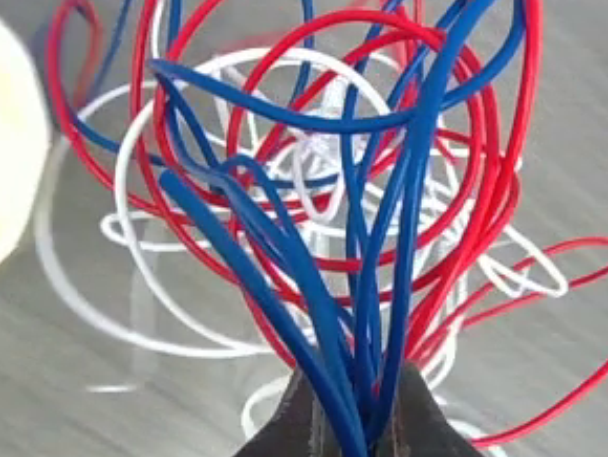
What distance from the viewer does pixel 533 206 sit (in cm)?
34.1

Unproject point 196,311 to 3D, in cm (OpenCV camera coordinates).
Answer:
(-4.0, 3.1, 31.0)

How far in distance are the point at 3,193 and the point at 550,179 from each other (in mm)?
212

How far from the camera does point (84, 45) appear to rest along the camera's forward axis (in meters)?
0.305

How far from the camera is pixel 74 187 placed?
0.990 ft

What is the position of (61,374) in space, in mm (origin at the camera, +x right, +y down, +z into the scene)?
(-85, 52, 298)

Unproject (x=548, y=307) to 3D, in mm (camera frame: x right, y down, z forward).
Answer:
(104, 33, 341)

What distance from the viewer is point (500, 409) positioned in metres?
0.335

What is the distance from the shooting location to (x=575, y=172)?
1.136 feet

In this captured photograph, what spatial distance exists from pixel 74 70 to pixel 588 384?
24.1 cm

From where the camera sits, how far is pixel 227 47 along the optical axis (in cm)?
31.6

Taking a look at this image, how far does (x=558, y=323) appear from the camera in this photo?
0.342m

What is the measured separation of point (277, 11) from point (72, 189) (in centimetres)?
10.1

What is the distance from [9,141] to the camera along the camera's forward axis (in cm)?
28.3

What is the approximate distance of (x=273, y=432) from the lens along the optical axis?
10.5cm
